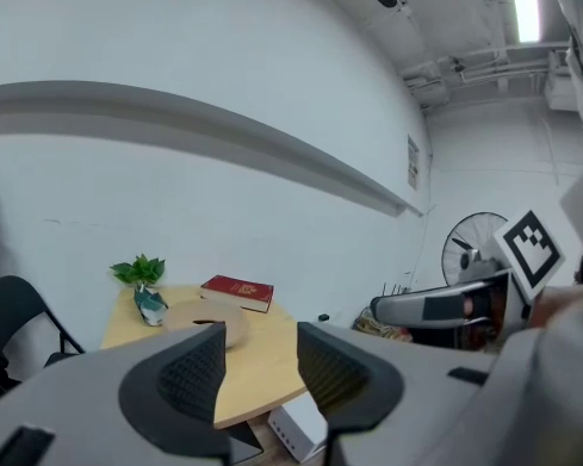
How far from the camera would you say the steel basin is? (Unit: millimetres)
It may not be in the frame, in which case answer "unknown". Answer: unknown
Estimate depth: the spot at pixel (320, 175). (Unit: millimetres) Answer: Looks like 1137 millimetres.
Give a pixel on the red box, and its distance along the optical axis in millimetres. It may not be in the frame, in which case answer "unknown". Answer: (239, 290), 682 millimetres
